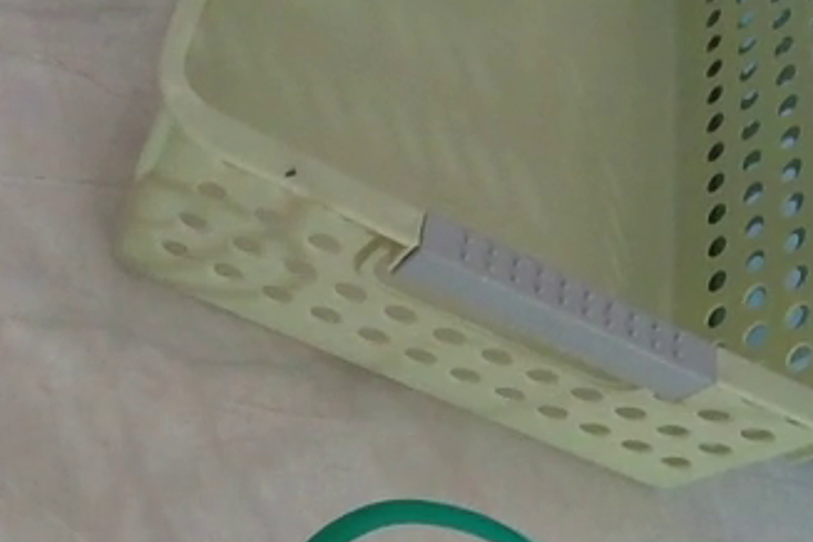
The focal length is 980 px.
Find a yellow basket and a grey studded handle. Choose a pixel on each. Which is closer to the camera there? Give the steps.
Yellow basket: pixel (518, 130), depth ~ 35.3 cm
Grey studded handle: pixel (458, 267), depth ~ 20.8 cm
Compare the depths: 20.8 < 35.3
Answer: grey studded handle
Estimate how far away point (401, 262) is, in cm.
21.2
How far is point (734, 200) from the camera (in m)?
0.338
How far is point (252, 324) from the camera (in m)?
0.280
